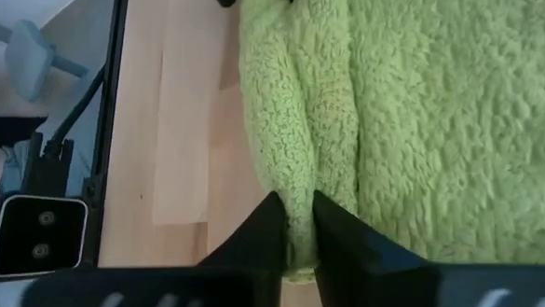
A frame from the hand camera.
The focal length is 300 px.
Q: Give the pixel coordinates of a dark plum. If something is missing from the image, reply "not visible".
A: not visible
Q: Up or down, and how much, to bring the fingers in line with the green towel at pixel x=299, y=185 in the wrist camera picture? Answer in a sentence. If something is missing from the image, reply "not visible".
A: Go 11 mm up.
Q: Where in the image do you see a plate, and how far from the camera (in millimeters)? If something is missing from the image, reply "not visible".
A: not visible
